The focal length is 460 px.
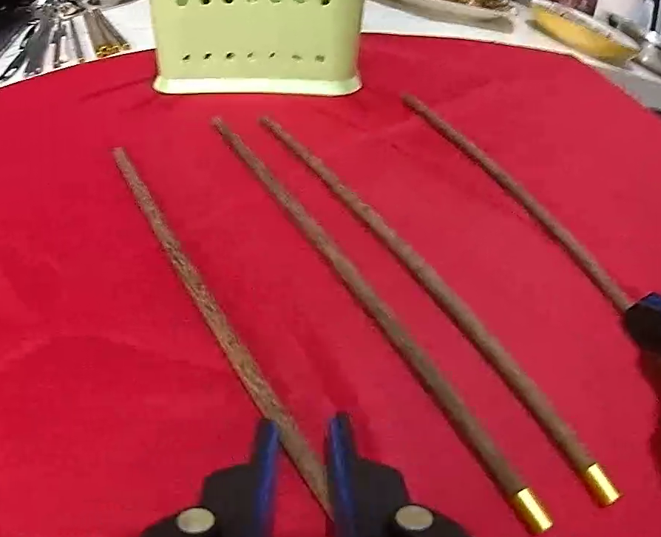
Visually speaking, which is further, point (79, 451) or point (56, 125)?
point (56, 125)

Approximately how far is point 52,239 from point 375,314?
0.14 m

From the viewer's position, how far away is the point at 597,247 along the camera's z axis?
213mm

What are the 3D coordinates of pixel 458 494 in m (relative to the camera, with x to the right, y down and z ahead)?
(0.040, 0.067, 0.121)

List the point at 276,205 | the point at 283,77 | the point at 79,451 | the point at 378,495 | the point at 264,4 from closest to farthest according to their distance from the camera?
the point at 378,495
the point at 79,451
the point at 276,205
the point at 264,4
the point at 283,77

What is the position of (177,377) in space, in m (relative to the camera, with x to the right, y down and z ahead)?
(-0.050, 0.035, 0.140)

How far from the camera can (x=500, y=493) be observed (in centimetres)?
12.2

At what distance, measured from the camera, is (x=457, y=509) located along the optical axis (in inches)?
4.64

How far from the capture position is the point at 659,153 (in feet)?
1.06

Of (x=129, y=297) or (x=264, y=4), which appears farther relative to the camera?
(x=264, y=4)

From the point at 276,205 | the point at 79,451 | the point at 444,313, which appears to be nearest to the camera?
the point at 79,451

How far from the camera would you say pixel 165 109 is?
26.4 centimetres

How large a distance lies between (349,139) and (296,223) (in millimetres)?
80

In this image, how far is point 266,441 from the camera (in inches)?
4.12

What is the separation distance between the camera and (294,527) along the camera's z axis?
111 mm

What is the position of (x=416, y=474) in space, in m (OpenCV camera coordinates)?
(0.027, 0.061, 0.125)

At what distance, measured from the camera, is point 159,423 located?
128mm

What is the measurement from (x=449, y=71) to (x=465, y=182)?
0.17 meters

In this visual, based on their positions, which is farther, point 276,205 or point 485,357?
point 276,205

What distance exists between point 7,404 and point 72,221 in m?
0.10

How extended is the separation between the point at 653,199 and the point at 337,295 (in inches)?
9.93

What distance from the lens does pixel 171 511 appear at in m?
0.11

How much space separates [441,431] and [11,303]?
171 mm
